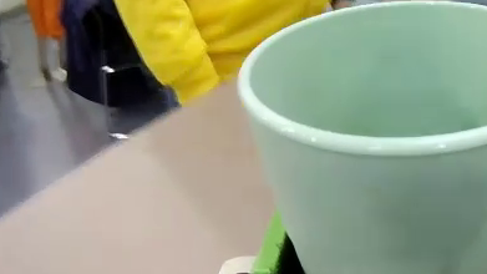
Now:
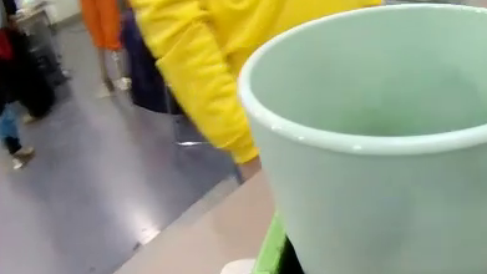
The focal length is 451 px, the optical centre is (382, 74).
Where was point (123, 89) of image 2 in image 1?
[60, 79]
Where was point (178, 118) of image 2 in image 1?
[112, 111]
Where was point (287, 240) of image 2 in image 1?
on the gripper
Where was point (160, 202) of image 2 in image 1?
hidden
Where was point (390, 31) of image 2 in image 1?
moved
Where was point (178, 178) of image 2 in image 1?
hidden
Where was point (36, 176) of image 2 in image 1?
out of view
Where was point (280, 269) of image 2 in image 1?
on the gripper
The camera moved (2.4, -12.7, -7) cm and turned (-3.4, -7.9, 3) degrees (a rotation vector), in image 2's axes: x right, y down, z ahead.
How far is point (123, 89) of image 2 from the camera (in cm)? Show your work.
Same point in image 1: (60, 79)
Lens distortion: too large to triangulate
Depth: about 306.8 cm
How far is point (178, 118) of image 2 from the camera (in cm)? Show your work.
Same point in image 1: (112, 111)
Lens distortion: too large to triangulate
Depth: about 259.4 cm
